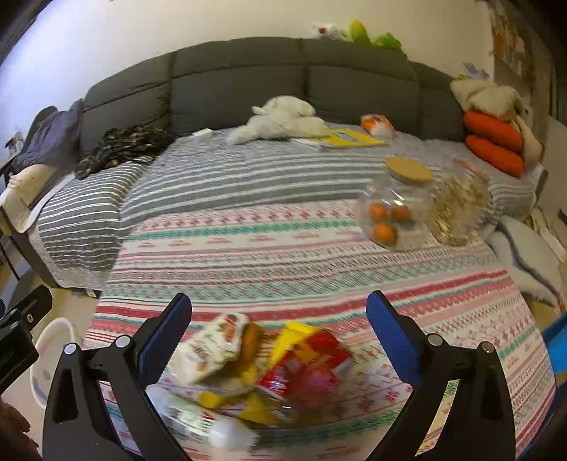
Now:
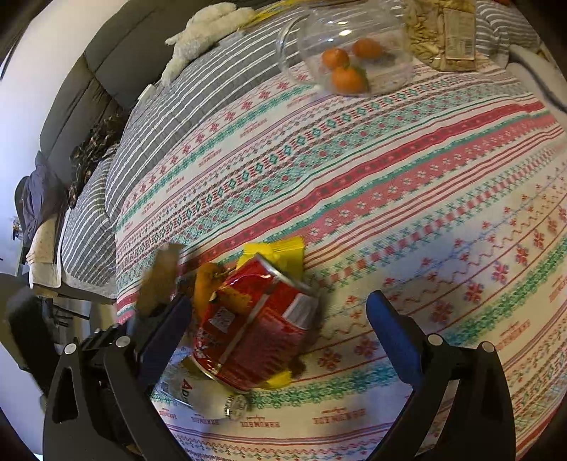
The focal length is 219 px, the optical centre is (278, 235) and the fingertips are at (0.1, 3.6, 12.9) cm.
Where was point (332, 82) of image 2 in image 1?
[374, 231]
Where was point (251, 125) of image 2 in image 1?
[305, 233]
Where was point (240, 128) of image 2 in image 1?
[295, 231]
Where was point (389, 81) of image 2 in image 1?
[407, 242]
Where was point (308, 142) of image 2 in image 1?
[348, 267]
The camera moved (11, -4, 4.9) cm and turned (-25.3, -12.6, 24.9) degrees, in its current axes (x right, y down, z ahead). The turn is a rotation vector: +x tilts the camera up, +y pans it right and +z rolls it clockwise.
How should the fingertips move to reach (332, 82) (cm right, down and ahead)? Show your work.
Same point in image 1: (374, 231)
Lens distortion: significant, but it mostly cancels in the depth
Corrected for the turn = (374, 231) rotated by (25.3, 12.6, -24.9) degrees = (422, 51)
Shift in x = 422 - 332 = 90 px
Pixels from centre = 422 - 278 = 144 px
Depth = (focal length · move right - pixels from centre · move ahead) / shift = (219 · 11 - 144 · 4.9) / 90 = (2409 - 705.6) / 90 = 1703.4 / 90 = 18.9 cm
Right of the camera ≈ 5.8 cm
Down from the camera ≈ -16.5 cm
From the fingertips = (right, down, depth) - fingertips = (5.8, -16.5, 18.9) - (0.1, 3.6, 12.9) = (5.7, -20.1, 6.0) cm
Would closing now pinch that exact spot? no
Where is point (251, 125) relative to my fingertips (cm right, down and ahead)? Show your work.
Same point in image 1: (305, 233)
Lens distortion: small
Corrected for the turn = (305, 233) rotated by (25.3, 12.6, -24.9) degrees = (334, 103)
Shift in x = 334 - 251 = 83 px
Pixels from centre = 334 - 278 = 56 px
Depth = (focal length · move right - pixels from centre · move ahead) / shift = (219 · 11 - 56 · 4.9) / 83 = (2409 - 274.4) / 83 = 2134.6 / 83 = 25.7 cm
Right of the camera ≈ -3.6 cm
Down from the camera ≈ -14.2 cm
From the fingertips = (right, down, depth) - fingertips = (-3.6, -14.2, 25.7) - (0.1, 3.6, 12.9) = (-3.7, -17.8, 12.8) cm
Would closing now pinch that exact spot? no
